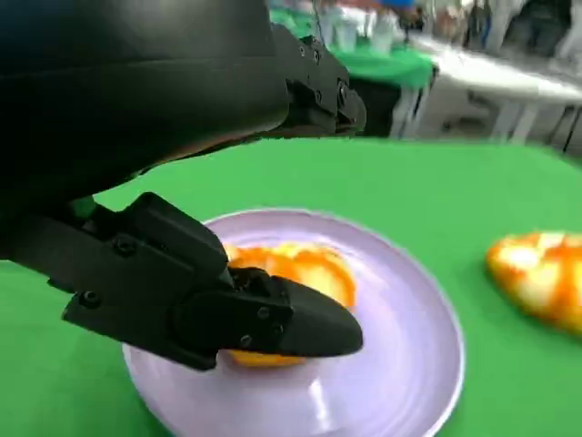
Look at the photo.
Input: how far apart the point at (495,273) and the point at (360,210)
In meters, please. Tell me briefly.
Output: The direct distance between the point at (495,273) and the point at (360,210) works out to 0.135m.
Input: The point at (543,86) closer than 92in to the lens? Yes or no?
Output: yes
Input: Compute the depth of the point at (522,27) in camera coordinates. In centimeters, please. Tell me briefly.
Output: The range from the camera to the point at (522,27) is 270.0cm.
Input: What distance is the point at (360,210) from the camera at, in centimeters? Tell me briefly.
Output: Measured from the camera, the point at (360,210) is 36.4cm away.
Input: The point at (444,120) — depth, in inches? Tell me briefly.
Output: The range from the camera to the point at (444,120) is 120.2in.
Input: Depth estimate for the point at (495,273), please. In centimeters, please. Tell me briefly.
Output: The point at (495,273) appears at a camera distance of 27.8cm.
